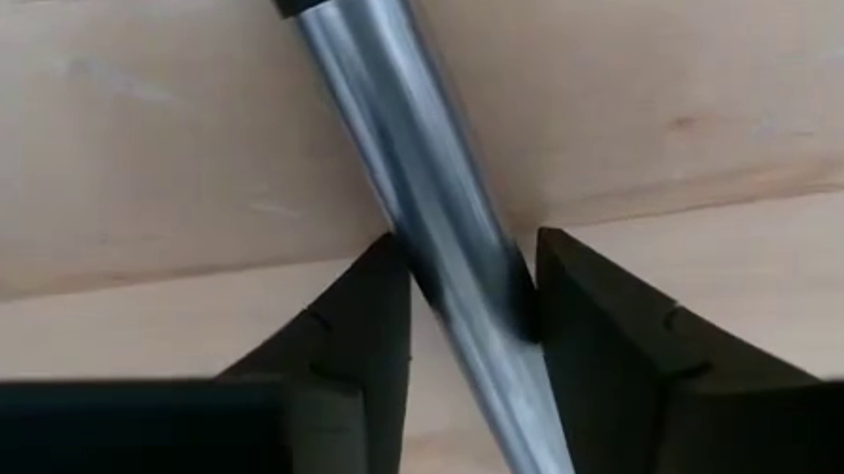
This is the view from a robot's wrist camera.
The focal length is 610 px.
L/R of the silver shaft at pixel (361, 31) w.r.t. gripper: left
